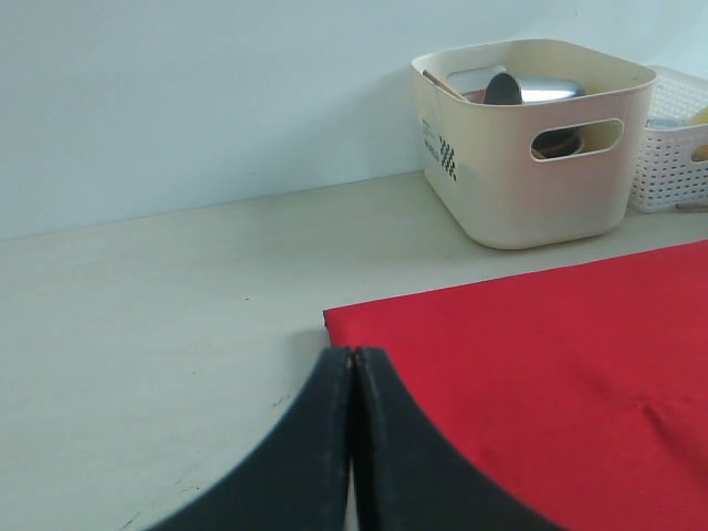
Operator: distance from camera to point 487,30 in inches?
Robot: 25.0
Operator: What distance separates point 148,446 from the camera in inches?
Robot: 14.2
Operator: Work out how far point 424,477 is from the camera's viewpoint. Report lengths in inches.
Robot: 2.8
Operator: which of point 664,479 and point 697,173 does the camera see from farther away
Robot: point 697,173
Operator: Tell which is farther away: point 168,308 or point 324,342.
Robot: point 168,308
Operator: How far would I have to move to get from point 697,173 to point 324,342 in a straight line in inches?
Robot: 15.7
